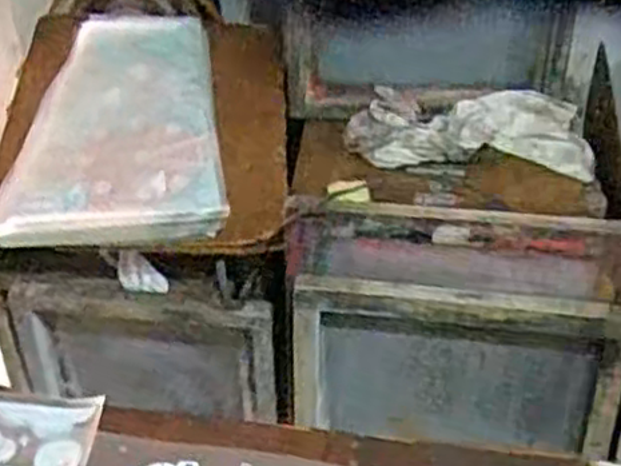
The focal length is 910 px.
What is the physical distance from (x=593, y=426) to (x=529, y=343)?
16.1 cm

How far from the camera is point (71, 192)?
1.333 metres

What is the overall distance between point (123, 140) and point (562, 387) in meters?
0.790

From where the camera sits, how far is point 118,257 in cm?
138.0

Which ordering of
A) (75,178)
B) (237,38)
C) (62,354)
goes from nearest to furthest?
(75,178)
(62,354)
(237,38)

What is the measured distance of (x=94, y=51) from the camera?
1.587 metres

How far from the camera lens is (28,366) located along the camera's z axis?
4.907 ft

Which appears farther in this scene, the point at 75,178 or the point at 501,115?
the point at 501,115

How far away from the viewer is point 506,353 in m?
1.434

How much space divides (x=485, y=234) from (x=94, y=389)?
0.703 m

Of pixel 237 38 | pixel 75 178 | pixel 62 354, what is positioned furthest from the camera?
pixel 237 38

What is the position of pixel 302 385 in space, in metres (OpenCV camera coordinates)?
(-0.013, 0.242, 1.447)

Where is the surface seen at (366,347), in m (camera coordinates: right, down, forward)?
(0.089, 0.182, 1.445)

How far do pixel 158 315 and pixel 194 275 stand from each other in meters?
0.103

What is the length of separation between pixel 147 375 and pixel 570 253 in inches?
27.66

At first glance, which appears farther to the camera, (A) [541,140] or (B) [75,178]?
(A) [541,140]

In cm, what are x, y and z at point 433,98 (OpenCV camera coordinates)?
(21.2, -23.3, 157.9)

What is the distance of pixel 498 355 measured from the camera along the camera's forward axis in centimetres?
143.7

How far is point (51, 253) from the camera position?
1375mm

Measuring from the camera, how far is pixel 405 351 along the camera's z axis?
1455 millimetres

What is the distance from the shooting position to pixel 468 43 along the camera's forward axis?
5.508 ft

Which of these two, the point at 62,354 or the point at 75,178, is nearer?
the point at 75,178

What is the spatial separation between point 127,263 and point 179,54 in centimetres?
40.5
